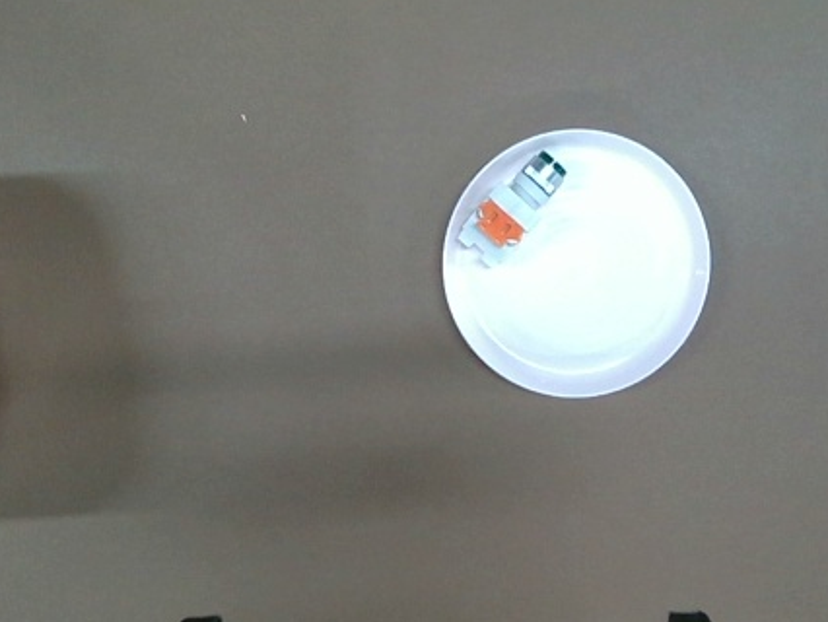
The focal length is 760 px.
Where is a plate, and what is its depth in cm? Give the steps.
Pixel: (597, 298)
Endpoints: (444, 264), (710, 264)
Apparent span = 710 - 444 = 266 px
Physical span: about 18.5 cm
Distance = focal length * physical span / apparent span = 760 * 18.5 / 266 = 52.9 cm
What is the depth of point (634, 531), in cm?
56.1
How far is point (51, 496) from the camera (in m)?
0.577
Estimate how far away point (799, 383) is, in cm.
54.1
